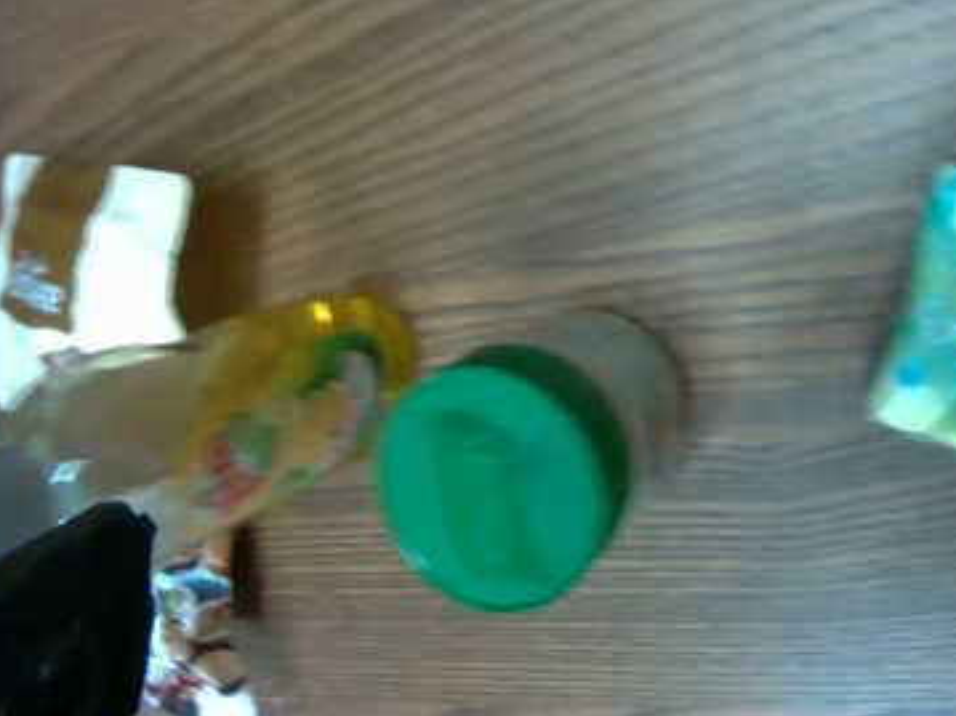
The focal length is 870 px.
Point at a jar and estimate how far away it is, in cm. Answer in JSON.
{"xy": [525, 437], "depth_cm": 21.4}
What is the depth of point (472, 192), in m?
0.307
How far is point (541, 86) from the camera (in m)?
0.294
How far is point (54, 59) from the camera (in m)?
0.370
